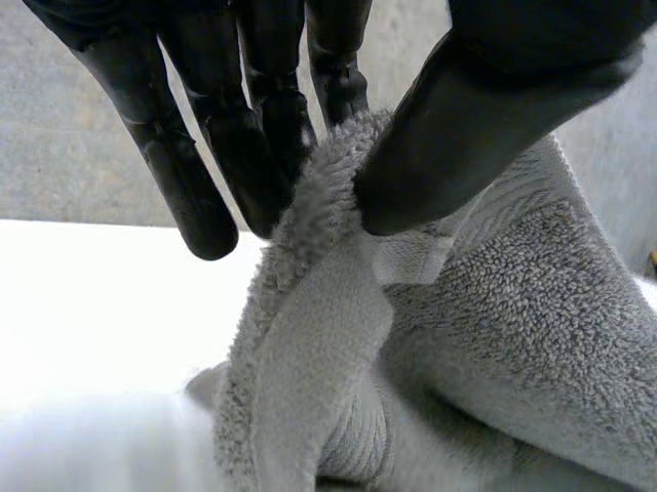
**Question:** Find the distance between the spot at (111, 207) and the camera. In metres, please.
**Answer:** 0.560 m

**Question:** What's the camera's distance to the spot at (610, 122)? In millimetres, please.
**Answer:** 879 mm

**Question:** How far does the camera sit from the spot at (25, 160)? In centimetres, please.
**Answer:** 50.5 cm

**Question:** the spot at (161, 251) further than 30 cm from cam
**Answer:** yep

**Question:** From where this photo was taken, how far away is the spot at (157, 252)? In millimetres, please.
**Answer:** 498 mm

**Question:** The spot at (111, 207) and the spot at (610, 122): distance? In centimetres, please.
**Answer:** 100.2 cm

